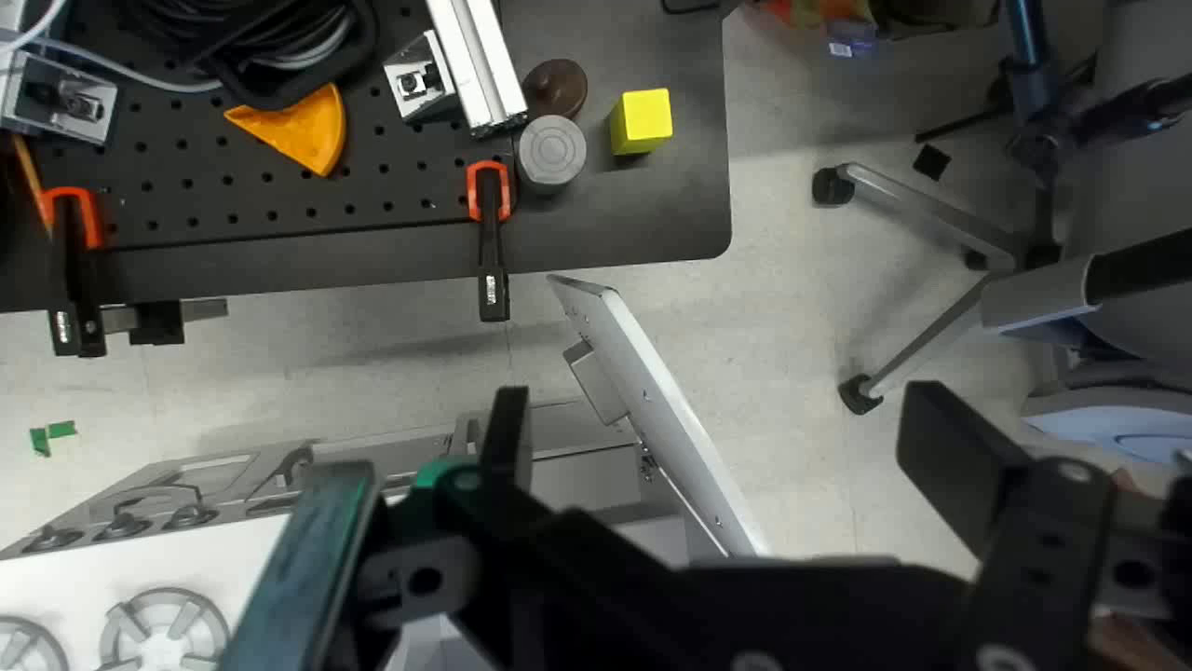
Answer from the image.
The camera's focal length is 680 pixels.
Operator: What width must the gripper clear to close on the grey cylinder at pixel (551, 153), in metres?
Robot: 0.043
Operator: What depth does the camera see the grey cylinder at pixel (551, 153) at, in metres?
Robot: 0.433
Operator: Estimate the camera's range to the yellow block at pixel (642, 120). Measure in metres.
Robot: 0.439
